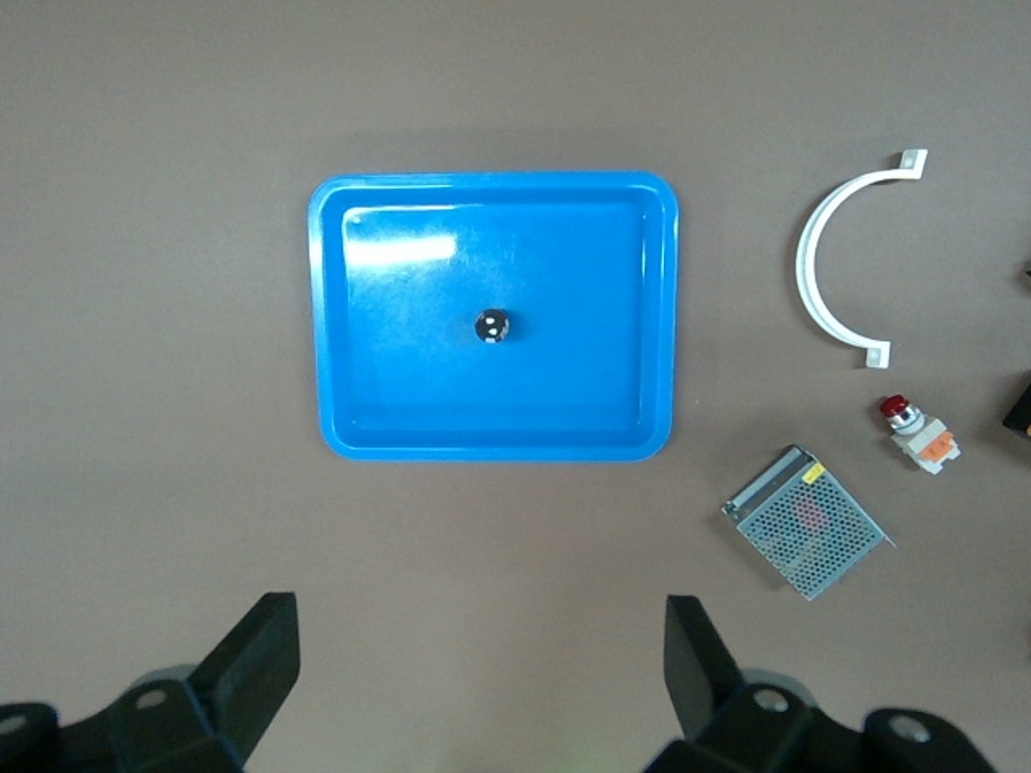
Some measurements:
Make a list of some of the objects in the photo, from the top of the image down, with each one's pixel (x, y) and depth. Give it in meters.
- white curved handle: [912, 163], 0.552 m
- blue plastic tray: [514, 316], 0.603 m
- black round knob: [492, 326], 0.555 m
- metal power supply: [796, 514], 0.597 m

